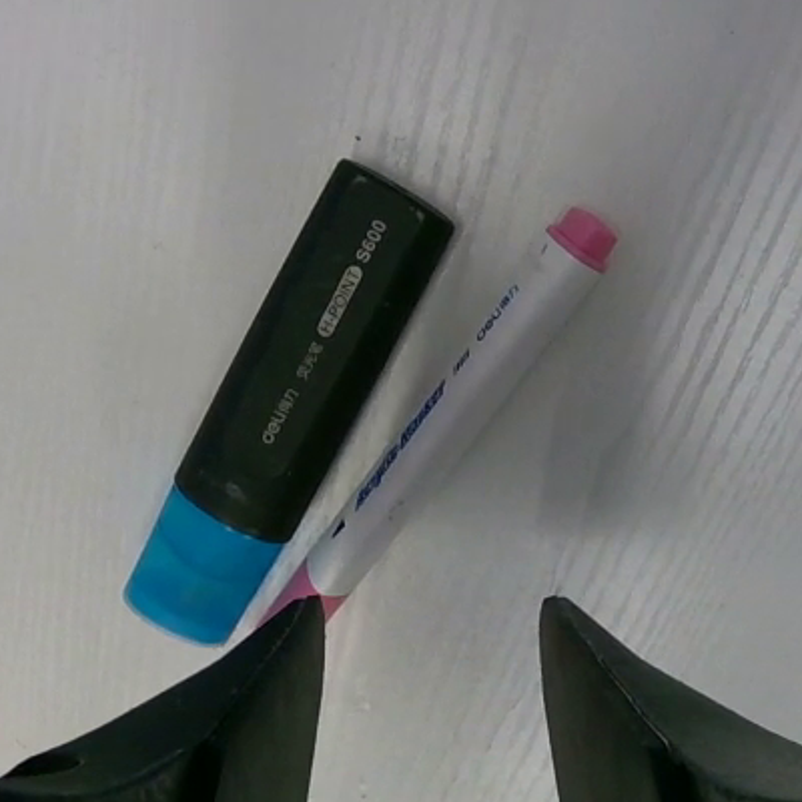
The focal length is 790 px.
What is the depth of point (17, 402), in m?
0.176
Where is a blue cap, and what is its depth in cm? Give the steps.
Position in the image: (195, 578)
Edges: (145, 545), (250, 600)
Size in pixels = √((250 - 145)² + (600 - 545)²) = 119 px
Real size ≈ 2.5 cm
Distance from the camera = focal length × real size / size in pixels = 790 × 2.5 / 119 = 16.6 cm
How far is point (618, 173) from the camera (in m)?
0.141
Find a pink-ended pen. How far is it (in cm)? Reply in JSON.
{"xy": [566, 261], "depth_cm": 14.1}
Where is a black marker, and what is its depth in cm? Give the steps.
Position in the image: (365, 255)
Edges: (225, 377), (344, 439)
Size in pixels = √((344 - 225)² + (439 - 377)²) = 134 px
Real size ≈ 2.6 cm
Distance from the camera = focal length × real size / size in pixels = 790 × 2.6 / 134 = 15.3 cm
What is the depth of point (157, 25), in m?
0.144
